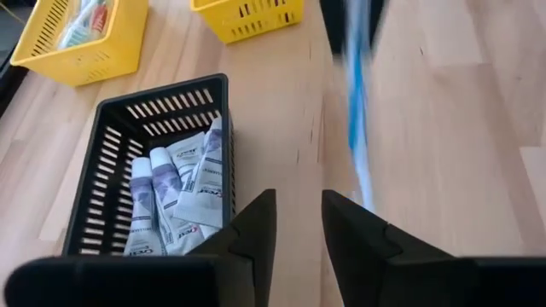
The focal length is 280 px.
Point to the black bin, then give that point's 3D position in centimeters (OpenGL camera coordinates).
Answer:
[101, 170], at (-13.3, -1.1, -21.0)

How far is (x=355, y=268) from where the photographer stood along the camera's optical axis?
0.073 meters

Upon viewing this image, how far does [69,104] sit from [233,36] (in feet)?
0.674

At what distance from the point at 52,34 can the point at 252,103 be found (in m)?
0.253

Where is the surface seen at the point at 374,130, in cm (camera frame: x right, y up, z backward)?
(8.1, 2.1, -22.5)

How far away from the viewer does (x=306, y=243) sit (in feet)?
0.648

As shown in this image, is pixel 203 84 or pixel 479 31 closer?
pixel 203 84

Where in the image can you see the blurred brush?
(358, 111)

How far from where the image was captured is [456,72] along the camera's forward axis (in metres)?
0.232

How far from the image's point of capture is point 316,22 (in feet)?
0.957

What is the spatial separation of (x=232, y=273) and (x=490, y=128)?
0.238m

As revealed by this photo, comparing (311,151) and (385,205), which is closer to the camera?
(385,205)

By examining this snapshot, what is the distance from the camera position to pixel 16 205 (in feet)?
0.873

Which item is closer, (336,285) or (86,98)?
(336,285)

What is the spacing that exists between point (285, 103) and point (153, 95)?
0.113 meters

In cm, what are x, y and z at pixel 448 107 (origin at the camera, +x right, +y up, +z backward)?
(13.9, 3.9, -22.0)

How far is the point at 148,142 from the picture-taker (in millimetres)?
259

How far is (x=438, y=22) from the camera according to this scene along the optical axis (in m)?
0.259

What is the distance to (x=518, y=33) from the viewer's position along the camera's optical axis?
9.29 inches
